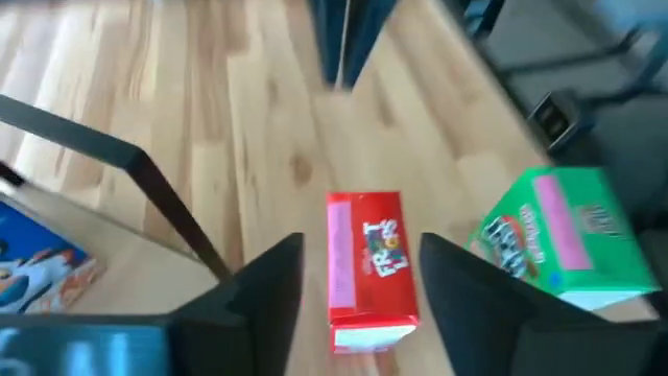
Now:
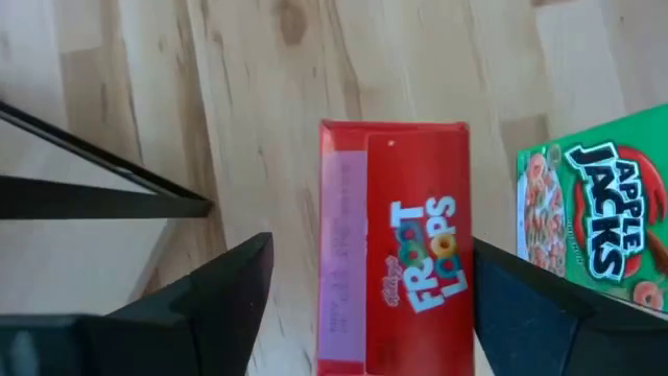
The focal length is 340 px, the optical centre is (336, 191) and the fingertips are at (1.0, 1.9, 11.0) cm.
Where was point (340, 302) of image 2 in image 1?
[340, 274]
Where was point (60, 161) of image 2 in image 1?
[144, 248]
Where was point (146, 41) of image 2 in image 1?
[206, 183]
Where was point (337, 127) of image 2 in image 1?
[335, 194]
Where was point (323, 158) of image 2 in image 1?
[329, 204]
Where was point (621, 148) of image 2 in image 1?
[503, 217]
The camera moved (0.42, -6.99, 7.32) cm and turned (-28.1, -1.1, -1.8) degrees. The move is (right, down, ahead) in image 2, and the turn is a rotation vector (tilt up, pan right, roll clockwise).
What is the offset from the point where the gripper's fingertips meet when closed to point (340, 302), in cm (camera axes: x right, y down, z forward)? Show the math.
Match in image 1: (340, 274)
Lens distortion: small
With the camera's turn undone = (340, 274) rotated by (28.1, 1.1, 1.8) degrees = (347, 104)
Shift in y = 104 - 302 = -198 px
Pixels from centre = 104 - 191 = -87 px
Depth = (focal length · move down - pixels from centre · move ahead) / shift = (340 · (-6.99) - (-87) · 7.32) / (-198) = (-2376.6 - (-636.84)) / (-198) = -1739.76 / (-198) = 8.8 cm
Right of the camera = (x - centre x) · depth / focal length = (340 - 336) · 8.8 / 340 = 0.1 cm
Down from the camera = (y - centre y) · depth / focal length = (302 - 191) · 8.8 / 340 = 2.9 cm
From the fingertips = (right, down, depth) - fingertips = (0.1, 2.9, 8.8) - (1.0, 1.9, 11.0) = (-0.9, 1.0, -2.2) cm
Would the fingertips close on that exact spot? yes
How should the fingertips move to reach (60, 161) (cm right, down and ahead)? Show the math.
Match in image 1: (144, 248)
Lens distortion: small
With the camera's turn undone = (144, 248) rotated by (28.1, 1.1, 1.8) degrees = (145, 71)
Shift in y = 71 - 161 = -90 px
Pixels from centre = 71 - 191 = -120 px
Depth = (focal length · move down - pixels from centre · move ahead) / shift = (340 · (-6.99) - (-120) · 7.32) / (-90) = (-2376.6 - (-878.4)) / (-90) = -1498.2 / (-90) = 16.6 cm
Right of the camera ≈ -13.7 cm
Down from the camera ≈ -1.5 cm
From the fingertips = (right, down, depth) - fingertips = (-13.7, -1.5, 16.6) - (1.0, 1.9, 11.0) = (-14.7, -3.4, 5.6) cm
Would the fingertips close on that exact spot? no
